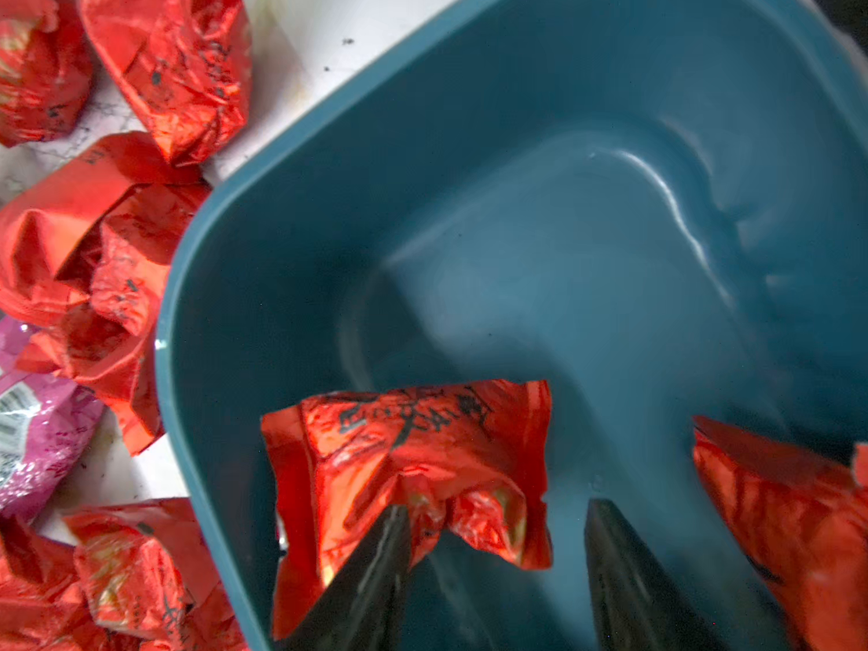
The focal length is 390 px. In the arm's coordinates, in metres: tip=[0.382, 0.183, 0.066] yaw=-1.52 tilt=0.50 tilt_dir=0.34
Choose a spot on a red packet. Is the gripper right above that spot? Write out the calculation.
Red packet: pixel (419, 461)
Where the gripper would land: (502, 500)
Error right in the image ≈ -0.021 m
Error up in the image ≈ 0.011 m
Image right, in the arm's axes = (cos(yaw), sin(yaw)) = (cos(-1.52), sin(-1.52)) = (0.051, -0.999)
Image up, in the arm's axes = (-sin(yaw), cos(yaw)) = (0.999, 0.051)
Move = error right · image right + error up · image up = -0.021 · (0.051, -0.999) + 0.011 · (0.999, 0.051) = (0.010, 0.022) m
Target = tip + move = (0.382, 0.183) + (0.010, 0.022) = (0.392, 0.205) m
Distance to move = √(0.010² + 0.022²) = 0.024 m
Lined up (within 0.02 m)? 0.024 ≥ 0.02, so no
